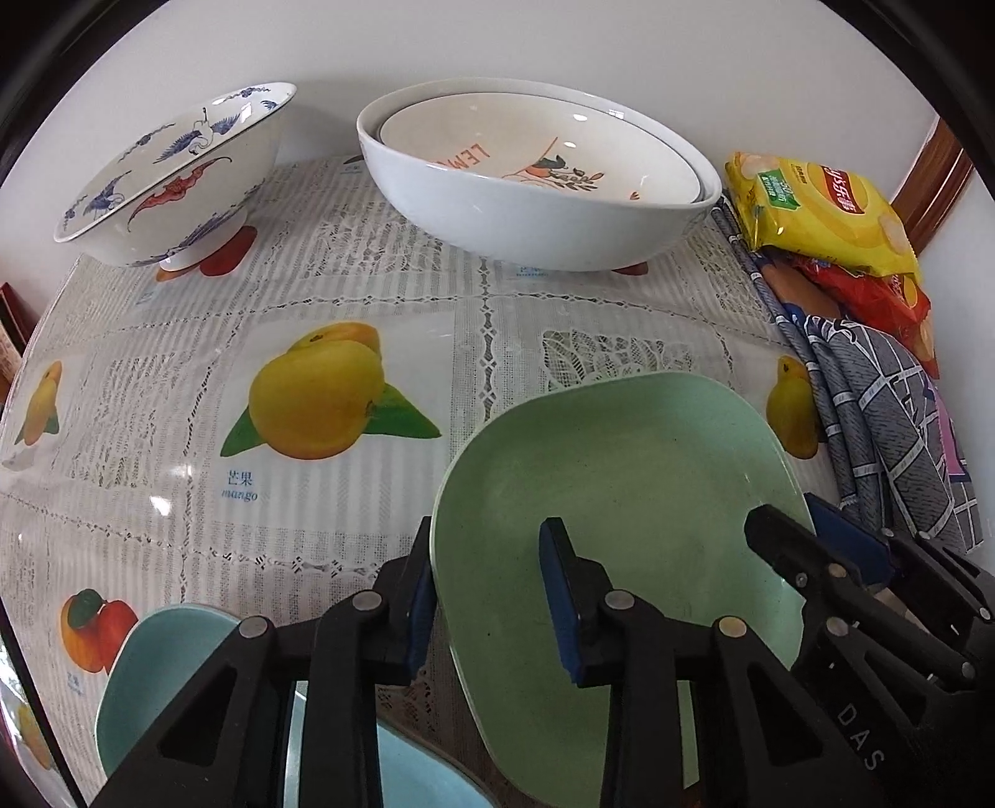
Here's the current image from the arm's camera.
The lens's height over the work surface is 0.131m.
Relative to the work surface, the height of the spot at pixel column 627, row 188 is 0.023m.
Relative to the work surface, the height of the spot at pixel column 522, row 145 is 0.023m.
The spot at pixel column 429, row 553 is 0.030m above the work surface.
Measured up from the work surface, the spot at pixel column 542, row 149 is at 0.022m.
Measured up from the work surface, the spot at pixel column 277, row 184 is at 0.000m.
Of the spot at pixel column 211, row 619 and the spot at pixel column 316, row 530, the spot at pixel column 316, row 530 is lower.
